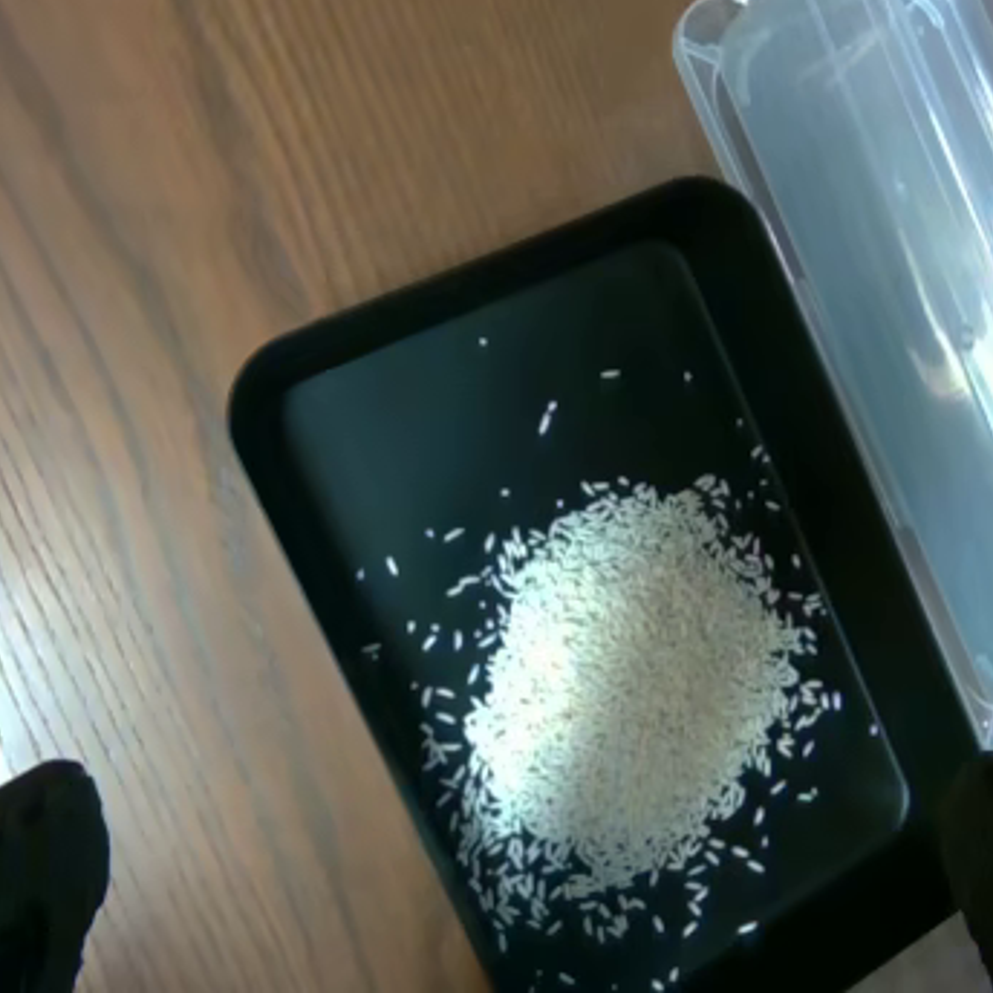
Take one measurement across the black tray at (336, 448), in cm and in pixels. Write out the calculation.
Physical size ≈ 18.9 cm
Edges: (379, 741), (885, 529)
Size in pixels = √((885 - 379)² + (741 - 529)²) = 549 px
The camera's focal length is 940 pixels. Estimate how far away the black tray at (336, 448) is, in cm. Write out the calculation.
Depth = focal length · physical size / size in pixels = 940 · 18.9 / 549 = 32.4 cm
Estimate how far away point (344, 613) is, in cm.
30.6
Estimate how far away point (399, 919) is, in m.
0.308
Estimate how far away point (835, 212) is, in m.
0.323
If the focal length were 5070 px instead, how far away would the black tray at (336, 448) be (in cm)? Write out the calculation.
Depth = focal length · physical size / size in pixels = 5070 · 18.9 / 549 = 174.5 cm
